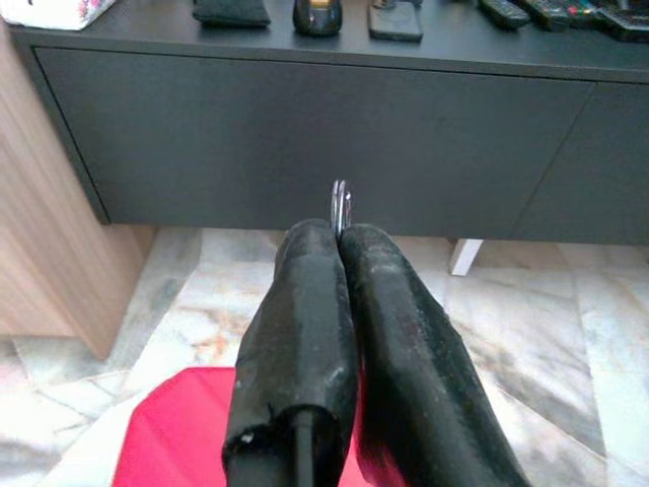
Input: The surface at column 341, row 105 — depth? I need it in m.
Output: 0.599 m
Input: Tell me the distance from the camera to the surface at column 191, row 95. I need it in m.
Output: 0.587 m
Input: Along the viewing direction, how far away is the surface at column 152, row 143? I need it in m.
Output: 0.642 m
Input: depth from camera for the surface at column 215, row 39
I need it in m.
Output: 0.547 m
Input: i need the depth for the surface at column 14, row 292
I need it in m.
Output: 0.648 m
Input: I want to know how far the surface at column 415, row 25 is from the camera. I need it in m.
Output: 0.589 m
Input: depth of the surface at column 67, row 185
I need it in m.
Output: 0.668 m
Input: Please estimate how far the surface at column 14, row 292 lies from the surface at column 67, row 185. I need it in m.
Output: 0.189 m
